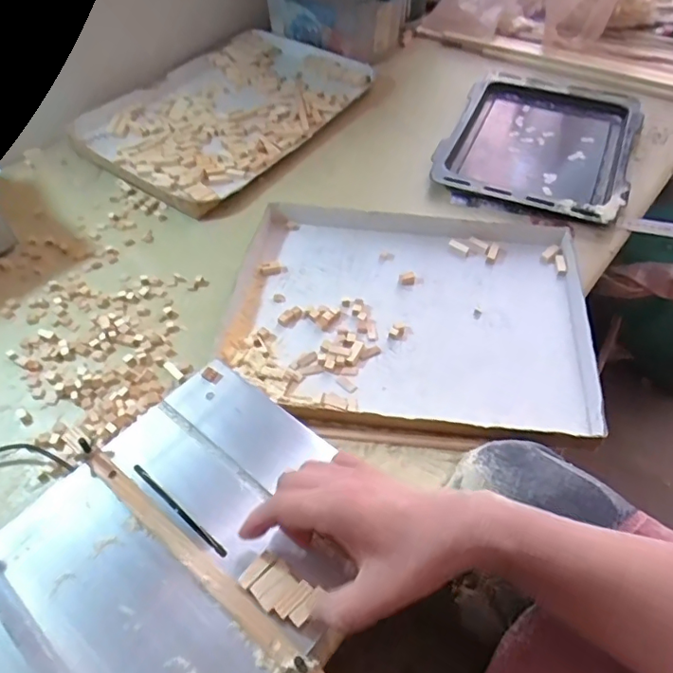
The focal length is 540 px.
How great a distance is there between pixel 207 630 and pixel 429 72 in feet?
3.207

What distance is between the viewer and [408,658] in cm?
68.5

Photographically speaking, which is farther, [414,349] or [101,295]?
[101,295]

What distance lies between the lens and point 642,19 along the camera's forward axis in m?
1.087

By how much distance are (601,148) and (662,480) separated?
0.769m

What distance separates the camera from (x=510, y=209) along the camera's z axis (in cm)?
74.3

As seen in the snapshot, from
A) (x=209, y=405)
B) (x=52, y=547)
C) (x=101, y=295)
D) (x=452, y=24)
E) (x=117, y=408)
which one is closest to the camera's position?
(x=52, y=547)

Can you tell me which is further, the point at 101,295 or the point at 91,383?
the point at 101,295

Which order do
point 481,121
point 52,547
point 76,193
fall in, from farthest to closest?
point 481,121 > point 76,193 > point 52,547

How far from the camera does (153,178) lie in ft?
2.578

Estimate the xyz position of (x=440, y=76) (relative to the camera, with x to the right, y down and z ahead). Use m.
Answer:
(0.192, -0.482, 0.991)

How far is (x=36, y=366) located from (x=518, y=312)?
1.806 ft

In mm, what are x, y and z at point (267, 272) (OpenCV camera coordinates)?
(-86, -80, 672)

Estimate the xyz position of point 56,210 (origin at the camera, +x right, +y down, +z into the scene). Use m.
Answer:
(-0.406, -0.182, 0.775)

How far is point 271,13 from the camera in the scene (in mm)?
1050

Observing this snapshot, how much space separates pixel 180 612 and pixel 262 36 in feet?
3.465

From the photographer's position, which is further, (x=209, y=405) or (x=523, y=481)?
(x=209, y=405)

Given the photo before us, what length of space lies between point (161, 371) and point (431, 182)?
17.76 inches

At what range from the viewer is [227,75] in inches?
38.34

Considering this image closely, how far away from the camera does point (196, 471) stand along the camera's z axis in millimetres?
425

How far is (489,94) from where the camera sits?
934 mm

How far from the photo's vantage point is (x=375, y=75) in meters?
0.984

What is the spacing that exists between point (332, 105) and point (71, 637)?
83.7cm
